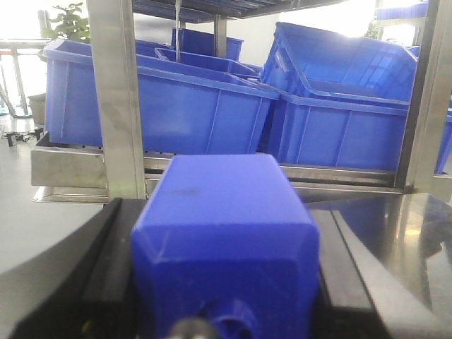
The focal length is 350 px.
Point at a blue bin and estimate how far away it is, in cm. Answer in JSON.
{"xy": [231, 260], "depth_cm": 7.3}
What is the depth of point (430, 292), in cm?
47.4
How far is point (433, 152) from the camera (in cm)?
75.8
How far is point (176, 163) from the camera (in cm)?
12.0
